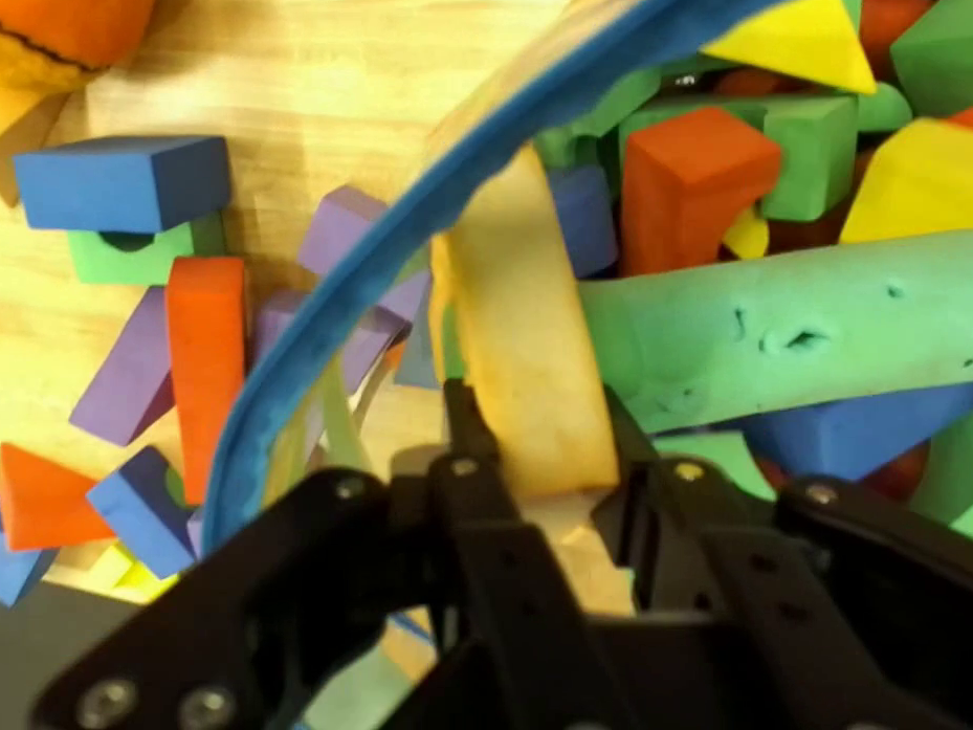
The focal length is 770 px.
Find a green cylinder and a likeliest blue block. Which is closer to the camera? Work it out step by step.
Green cylinder: pixel (835, 322), depth ≈ 17.2 cm
Likeliest blue block: pixel (123, 186), depth ≈ 34.9 cm
Compare the depths: 17.2 < 34.9
Answer: green cylinder
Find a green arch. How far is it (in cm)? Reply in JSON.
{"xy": [144, 250], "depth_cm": 40.2}
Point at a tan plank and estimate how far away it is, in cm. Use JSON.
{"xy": [531, 322], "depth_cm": 15.7}
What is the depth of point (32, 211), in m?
0.37
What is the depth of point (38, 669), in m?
2.11
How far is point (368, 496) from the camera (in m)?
0.12
